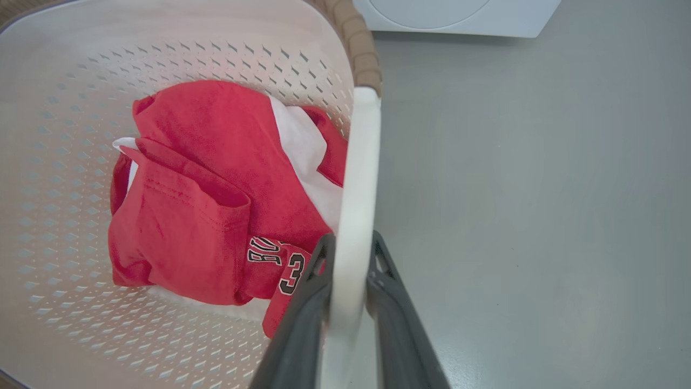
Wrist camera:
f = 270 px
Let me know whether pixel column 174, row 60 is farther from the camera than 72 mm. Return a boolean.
true
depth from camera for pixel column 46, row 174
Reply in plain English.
The camera sees pixel column 46, row 174 at a depth of 194 mm.
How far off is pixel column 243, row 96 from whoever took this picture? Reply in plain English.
From the viewpoint of this photo, pixel column 243, row 96 is 178 mm away.
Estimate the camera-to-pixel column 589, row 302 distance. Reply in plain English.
Pixel column 589, row 302 sits 201 mm from the camera.
